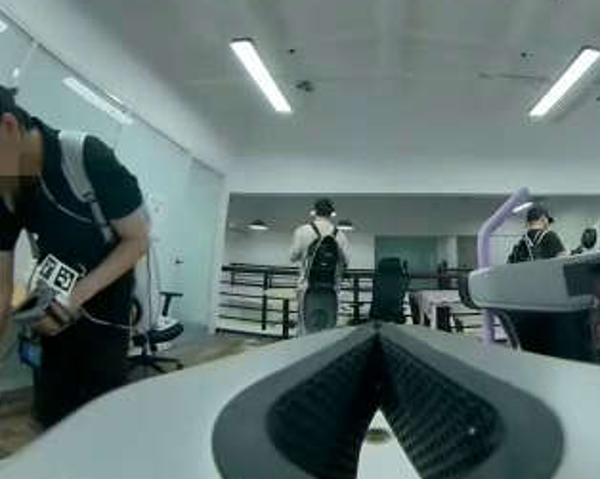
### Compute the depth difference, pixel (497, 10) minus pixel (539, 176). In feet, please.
-4.9 ft

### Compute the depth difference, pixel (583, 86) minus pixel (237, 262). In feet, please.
-15.1 ft

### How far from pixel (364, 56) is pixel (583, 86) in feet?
10.4 ft

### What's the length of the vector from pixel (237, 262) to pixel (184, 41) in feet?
15.8 ft

